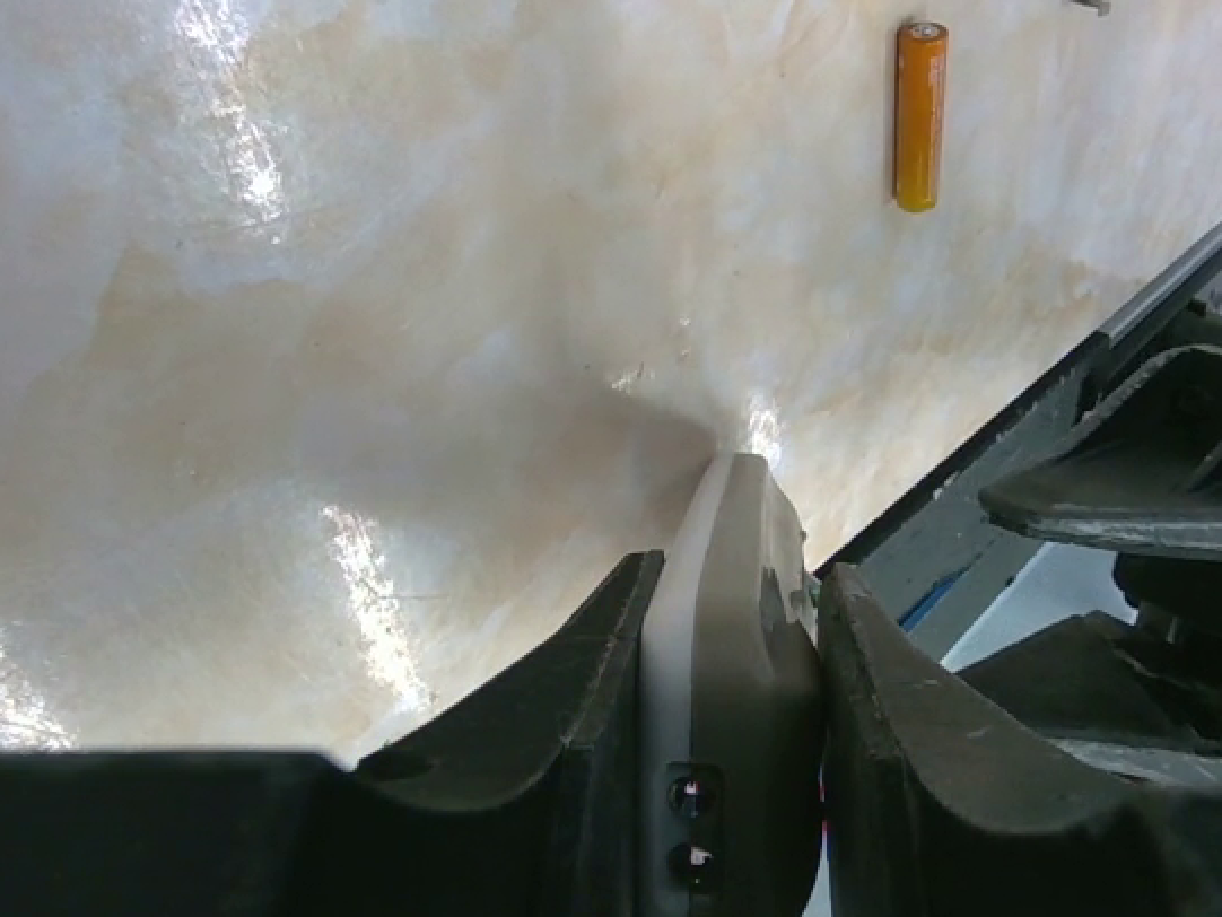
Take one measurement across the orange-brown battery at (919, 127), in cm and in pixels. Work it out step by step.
Actual span ≈ 4.3 cm
Edge pixels: (916, 211), (923, 24)
Apparent span = sqrt((923 - 916)^2 + (211 - 24)^2) = 187 px
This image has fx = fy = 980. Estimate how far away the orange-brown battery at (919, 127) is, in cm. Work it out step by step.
Distance = focal length * actual span / apparent span = 980 * 4.3 / 187 = 22.5 cm
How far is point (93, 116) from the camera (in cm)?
10.1
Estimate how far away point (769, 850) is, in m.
0.105
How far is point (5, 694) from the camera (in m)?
0.122
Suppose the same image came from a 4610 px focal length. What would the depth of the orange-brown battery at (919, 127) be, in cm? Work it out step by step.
Distance = focal length * actual span / apparent span = 4610 * 4.3 / 187 = 106.0 cm
